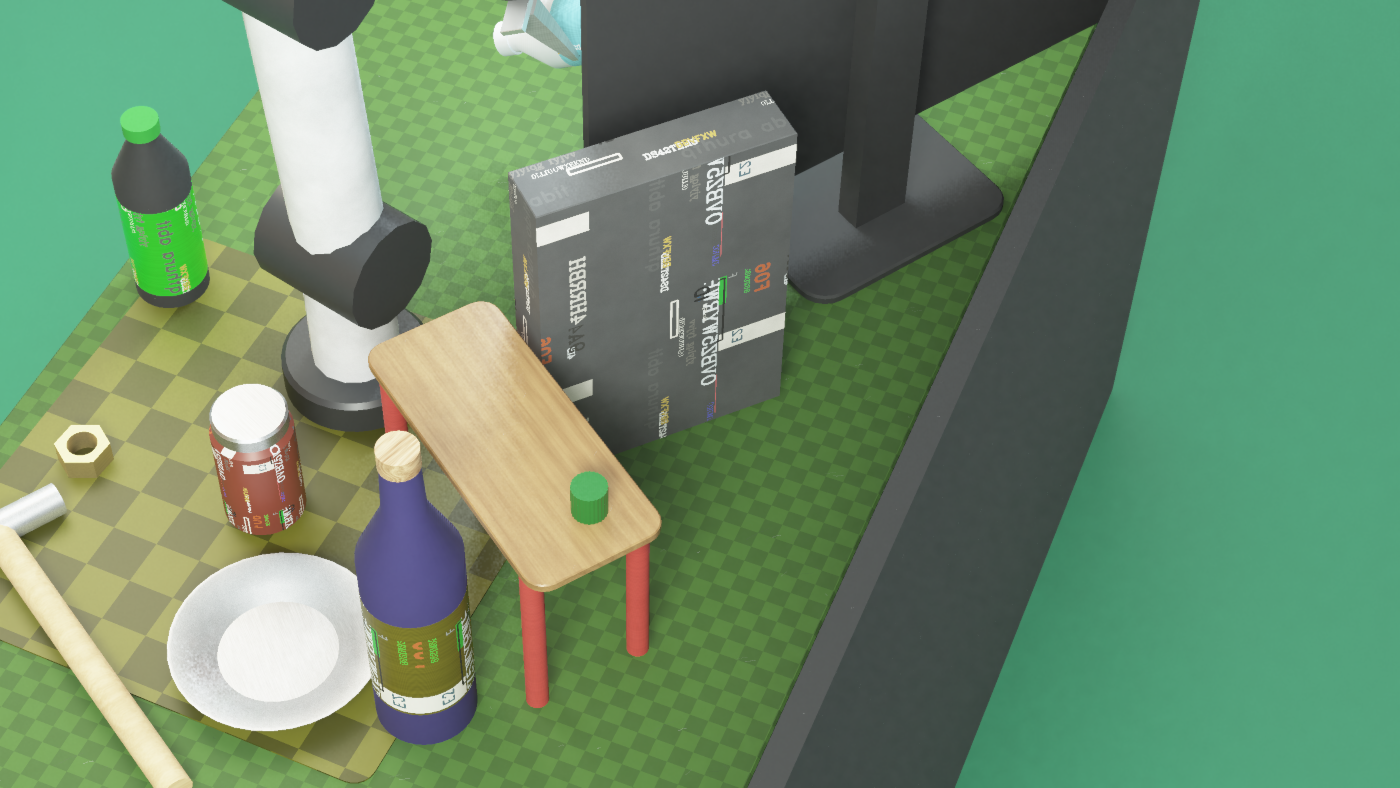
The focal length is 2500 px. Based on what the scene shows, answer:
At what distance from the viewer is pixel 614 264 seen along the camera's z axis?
6.078ft

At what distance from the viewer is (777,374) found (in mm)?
2044

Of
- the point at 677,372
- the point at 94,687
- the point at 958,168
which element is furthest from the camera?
the point at 958,168

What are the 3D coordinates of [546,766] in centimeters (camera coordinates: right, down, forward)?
(-11.3, 27.4, 183.6)

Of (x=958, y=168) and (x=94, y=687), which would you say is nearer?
(x=94, y=687)

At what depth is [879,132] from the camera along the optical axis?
2.107 metres

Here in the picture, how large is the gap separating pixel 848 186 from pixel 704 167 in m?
0.362

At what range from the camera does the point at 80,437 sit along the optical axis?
200.7cm

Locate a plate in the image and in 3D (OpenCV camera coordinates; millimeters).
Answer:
(271,642), at (-325, 188, 1895)

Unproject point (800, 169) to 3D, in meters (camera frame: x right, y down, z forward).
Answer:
(0.085, -0.191, 2.120)

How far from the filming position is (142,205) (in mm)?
2023

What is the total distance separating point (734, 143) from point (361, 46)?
0.627 meters

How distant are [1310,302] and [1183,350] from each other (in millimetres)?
180

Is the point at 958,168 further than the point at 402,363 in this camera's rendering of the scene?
Yes

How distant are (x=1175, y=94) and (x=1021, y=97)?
0.256m

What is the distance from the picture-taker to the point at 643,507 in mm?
1772

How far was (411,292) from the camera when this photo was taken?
1971 millimetres

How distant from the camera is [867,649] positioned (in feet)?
5.342

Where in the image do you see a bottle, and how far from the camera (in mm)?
(415, 604), 1708 mm
